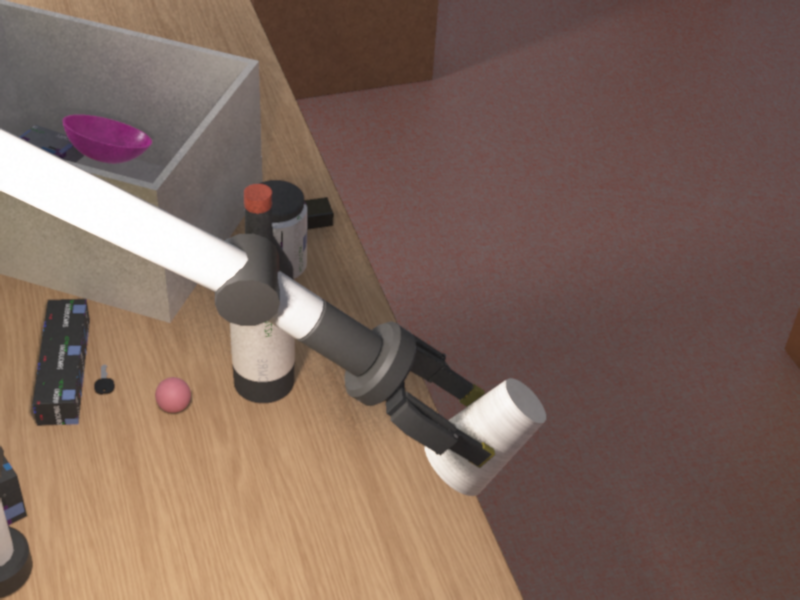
From the camera, how far is the key near 104,383?
A) 2.4 metres
B) 3.8 metres
C) 1.6 metres

C

Between the bowl near 105,134 and the spot at 570,505, how far is it?
A) 2.2 metres
B) 1.2 metres

B

I want to know how far the box near 61,362 is from the camera.
A) 0.7 metres
B) 1.5 metres
C) 0.3 metres
D) 0.1 metres

B

What's the depth to the spot at 61,240?
A) 1.6 metres
B) 0.9 metres

A

Is the ball near 173,394 more than 2 metres from where the picture was taken?
A) Yes
B) No

B

Report the depth value at the bowl near 105,134.
A) 0.8 metres
B) 0.5 metres
C) 1.8 metres
D) 1.2 metres

C

Find which of the spot at 170,280 and the spot at 570,505 lies farther from the camera.
A) the spot at 570,505
B) the spot at 170,280

A

Depth-wise, which is further back, the spot at 792,74 or the spot at 23,307?
A) the spot at 792,74
B) the spot at 23,307

A

